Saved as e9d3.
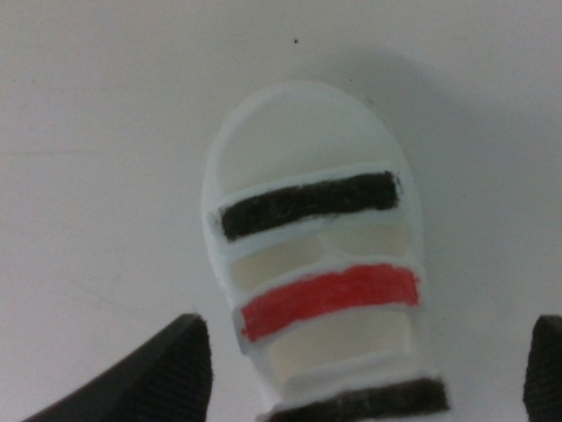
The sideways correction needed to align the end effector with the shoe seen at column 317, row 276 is 13 millimeters to the left.
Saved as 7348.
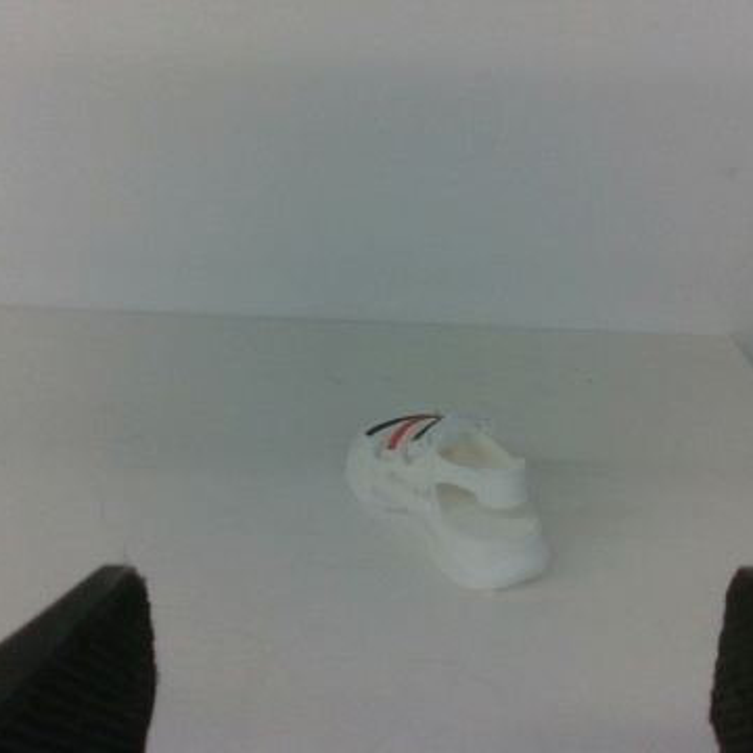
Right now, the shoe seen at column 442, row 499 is 294 millimeters from the gripper tips.
